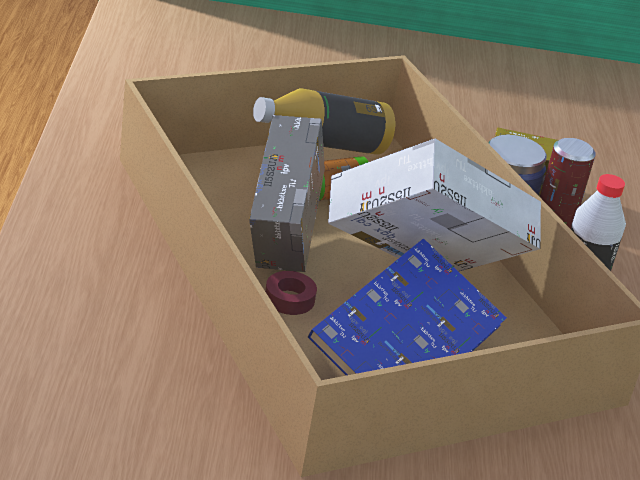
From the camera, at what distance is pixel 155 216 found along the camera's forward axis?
66.22 inches

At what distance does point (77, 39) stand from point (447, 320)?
2.467m

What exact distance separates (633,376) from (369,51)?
83.3cm

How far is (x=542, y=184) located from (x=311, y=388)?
639mm

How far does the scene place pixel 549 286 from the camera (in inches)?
63.84

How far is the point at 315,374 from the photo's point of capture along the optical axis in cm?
130.6

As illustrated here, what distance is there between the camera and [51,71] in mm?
3580

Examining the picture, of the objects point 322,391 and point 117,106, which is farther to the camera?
point 117,106

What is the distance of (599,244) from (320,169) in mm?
348

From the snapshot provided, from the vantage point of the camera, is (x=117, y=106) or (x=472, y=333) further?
(x=117, y=106)

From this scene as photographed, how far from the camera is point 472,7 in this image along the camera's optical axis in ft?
7.232

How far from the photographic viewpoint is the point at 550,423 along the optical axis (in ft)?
4.853

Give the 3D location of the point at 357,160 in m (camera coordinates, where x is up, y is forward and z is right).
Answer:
(0.103, 1.770, 0.048)

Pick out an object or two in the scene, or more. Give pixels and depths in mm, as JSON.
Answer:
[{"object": "box", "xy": [288, 193], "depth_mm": 1579}]

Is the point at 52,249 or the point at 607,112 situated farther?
the point at 607,112

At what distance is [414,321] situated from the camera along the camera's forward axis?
1487mm

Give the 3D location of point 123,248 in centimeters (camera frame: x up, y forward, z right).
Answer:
(-1.0, 163.2, -23.4)

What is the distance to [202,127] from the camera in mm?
1806
